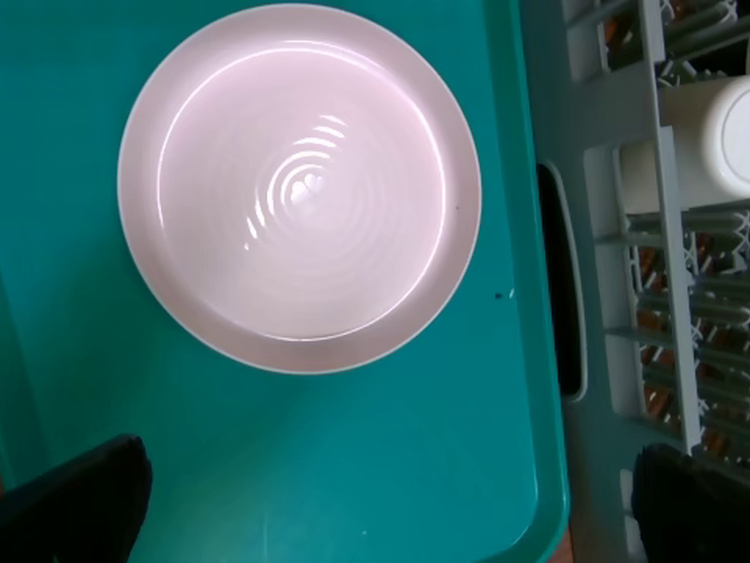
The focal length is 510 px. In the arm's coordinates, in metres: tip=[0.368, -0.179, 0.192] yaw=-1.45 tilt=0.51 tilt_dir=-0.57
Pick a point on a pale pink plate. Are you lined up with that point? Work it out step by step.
Pale pink plate: pixel (300, 196)
Spot straight below the gripper: (271, 320)
Offset right in the image ≈ 0.016 m
Offset up in the image ≈ 0.068 m
Image right, in the arm's axes = (cos(yaw), sin(yaw)) = (cos(-1.45), sin(-1.45)) = (0.121, -0.993)
Image up, in the arm's axes = (-sin(yaw), cos(yaw)) = (0.993, 0.121)
Move = offset right × image right + offset up × image up = 0.016 × (0.121, -0.993) + 0.068 × (0.993, 0.121) = (0.069, -0.008) m
Target = tip + move = (0.368, -0.179) + (0.069, -0.008) = (0.437, -0.187) m
Length of the move = √(0.069² + (-0.008)²) = 0.069 m
Lined up (within 0.02 m)? 0.069 ≥ 0.02, so no
